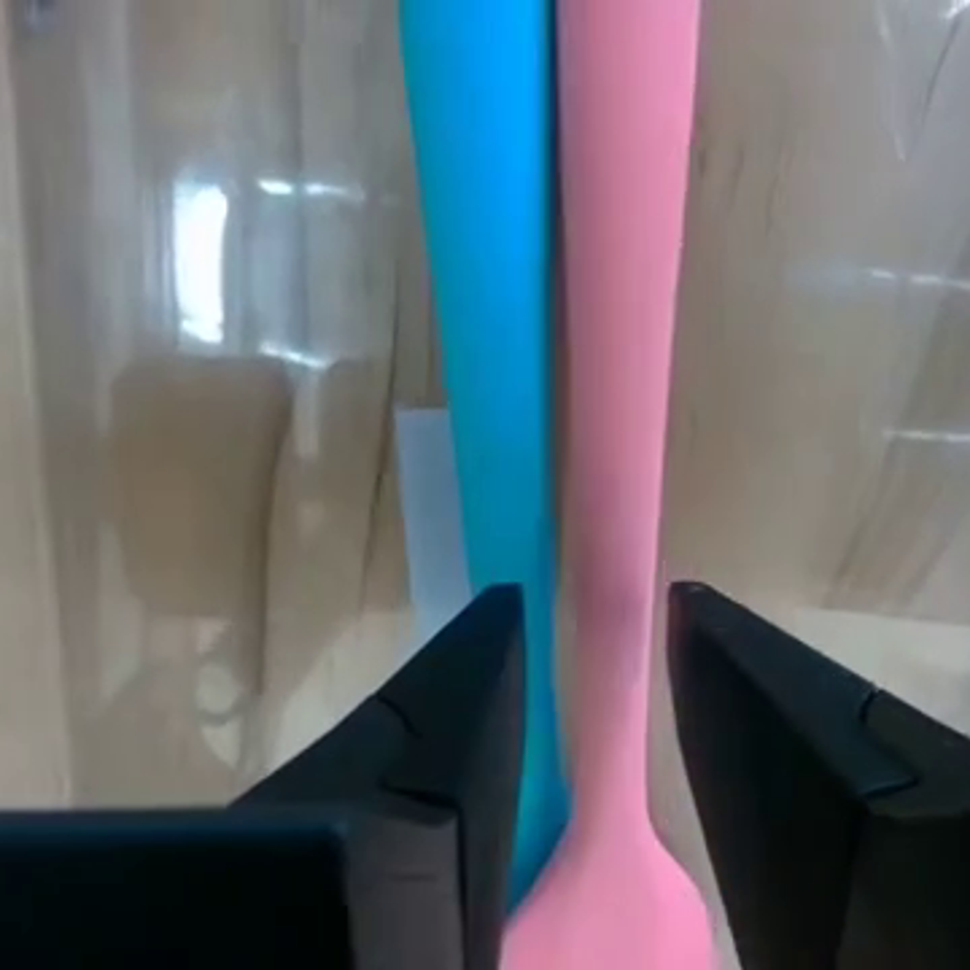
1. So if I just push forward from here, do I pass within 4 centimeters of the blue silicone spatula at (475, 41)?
Nope.
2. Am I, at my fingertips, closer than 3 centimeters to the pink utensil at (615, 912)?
Nope.
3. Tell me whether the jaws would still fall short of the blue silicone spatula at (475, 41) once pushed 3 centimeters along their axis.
Nope.
